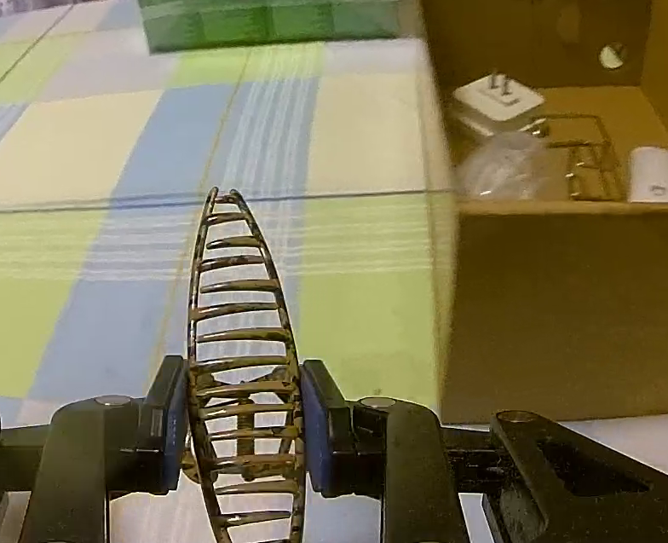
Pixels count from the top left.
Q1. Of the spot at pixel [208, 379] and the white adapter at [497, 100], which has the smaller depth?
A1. The spot at pixel [208, 379].

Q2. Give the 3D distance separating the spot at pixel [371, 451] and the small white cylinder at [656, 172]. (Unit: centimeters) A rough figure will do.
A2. 38 centimeters.

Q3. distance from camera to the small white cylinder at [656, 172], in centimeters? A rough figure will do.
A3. 40 centimeters.

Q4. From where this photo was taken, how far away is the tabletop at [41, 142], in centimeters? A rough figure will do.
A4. 52 centimeters.

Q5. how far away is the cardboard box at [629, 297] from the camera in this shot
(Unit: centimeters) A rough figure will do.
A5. 23 centimeters.

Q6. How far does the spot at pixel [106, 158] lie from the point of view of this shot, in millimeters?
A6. 492 millimeters.

